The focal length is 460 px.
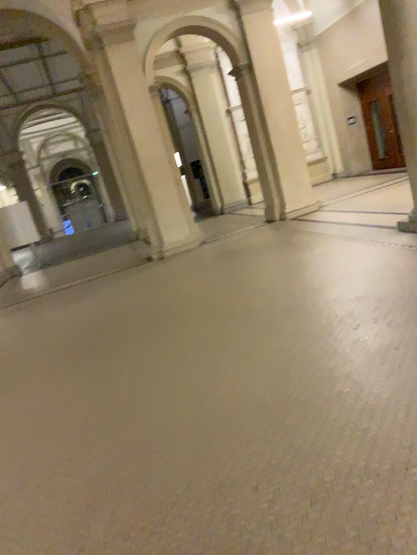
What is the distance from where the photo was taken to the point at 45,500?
2.43m

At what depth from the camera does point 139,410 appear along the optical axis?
314cm

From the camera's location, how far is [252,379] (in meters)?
3.12

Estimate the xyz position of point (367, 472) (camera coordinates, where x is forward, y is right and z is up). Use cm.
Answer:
(199, 69, -87)

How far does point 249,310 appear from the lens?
14.9 feet

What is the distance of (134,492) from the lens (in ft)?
7.53

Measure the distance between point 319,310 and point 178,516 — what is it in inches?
94.8

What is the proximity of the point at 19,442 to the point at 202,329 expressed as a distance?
1820 mm

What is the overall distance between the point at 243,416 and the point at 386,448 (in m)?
0.85

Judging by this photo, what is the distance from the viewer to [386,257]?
16.0 ft

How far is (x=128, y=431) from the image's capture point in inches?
114

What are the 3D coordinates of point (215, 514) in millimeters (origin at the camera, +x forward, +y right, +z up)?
(1993, 33, -1045)

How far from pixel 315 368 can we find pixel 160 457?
45.2 inches

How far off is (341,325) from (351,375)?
0.83 metres

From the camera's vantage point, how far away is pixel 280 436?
2.41 m

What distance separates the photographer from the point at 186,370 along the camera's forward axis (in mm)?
3537

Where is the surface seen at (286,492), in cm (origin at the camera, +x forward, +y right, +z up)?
(201, 34, -96)
